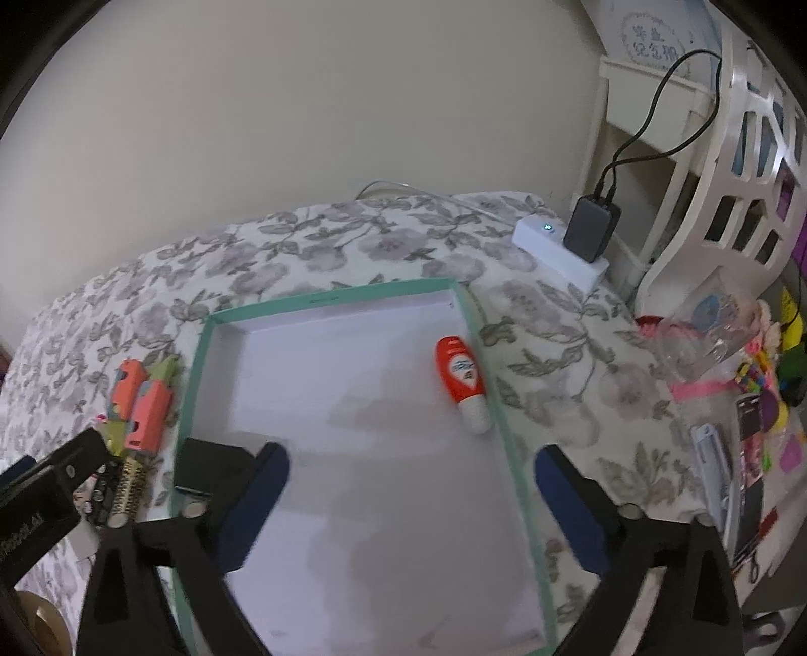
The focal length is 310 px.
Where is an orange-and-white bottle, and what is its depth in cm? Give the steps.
Position in the image: (463, 382)
Edges: (447, 391), (481, 378)
Size in pixels = √((481 - 447)² + (391 - 378)²) = 36 px
Physical size ≈ 2.6 cm
Distance from the camera = focal length · physical size / size in pixels = 310 · 2.6 / 36 = 22.4 cm
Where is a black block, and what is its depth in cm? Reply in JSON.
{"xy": [207, 467], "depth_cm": 16.3}
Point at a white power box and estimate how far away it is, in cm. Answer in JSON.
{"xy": [558, 248], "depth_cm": 29.6}
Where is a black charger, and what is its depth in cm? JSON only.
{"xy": [590, 227], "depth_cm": 25.1}
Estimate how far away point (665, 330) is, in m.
0.261
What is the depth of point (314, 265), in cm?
31.9
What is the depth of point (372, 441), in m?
0.206
